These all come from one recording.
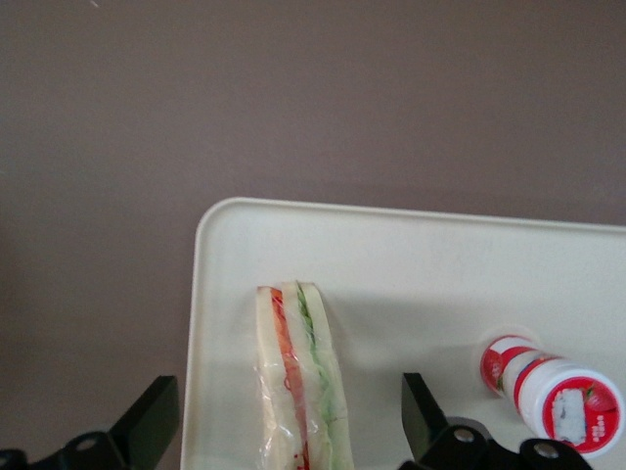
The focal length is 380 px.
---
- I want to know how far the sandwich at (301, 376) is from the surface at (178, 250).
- roughly 140 mm
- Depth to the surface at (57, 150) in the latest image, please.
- roughly 302 mm
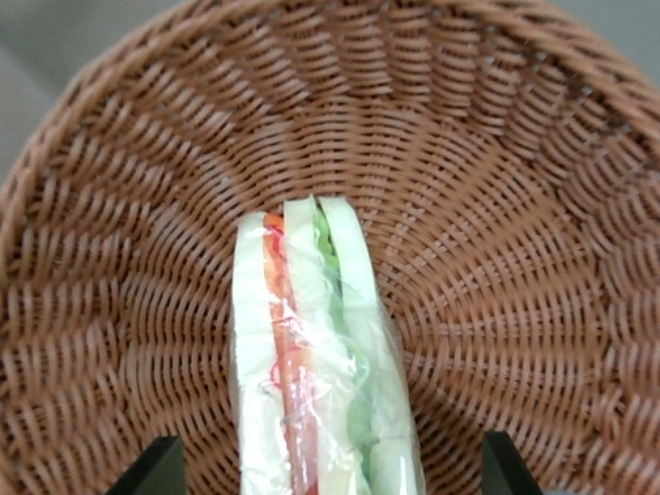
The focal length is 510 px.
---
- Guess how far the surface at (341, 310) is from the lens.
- roughly 164 mm
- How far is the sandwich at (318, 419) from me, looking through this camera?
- roughly 139 mm
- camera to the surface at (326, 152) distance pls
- roughly 227 mm
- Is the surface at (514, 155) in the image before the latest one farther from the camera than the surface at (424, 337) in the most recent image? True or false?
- true
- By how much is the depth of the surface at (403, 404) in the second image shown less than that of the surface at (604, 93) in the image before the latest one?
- 154 mm
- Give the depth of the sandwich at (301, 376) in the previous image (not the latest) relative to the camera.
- roughly 249 mm
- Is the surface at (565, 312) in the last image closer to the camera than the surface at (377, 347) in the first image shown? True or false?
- true
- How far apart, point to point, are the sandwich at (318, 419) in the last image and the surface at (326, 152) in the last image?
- roughly 126 mm
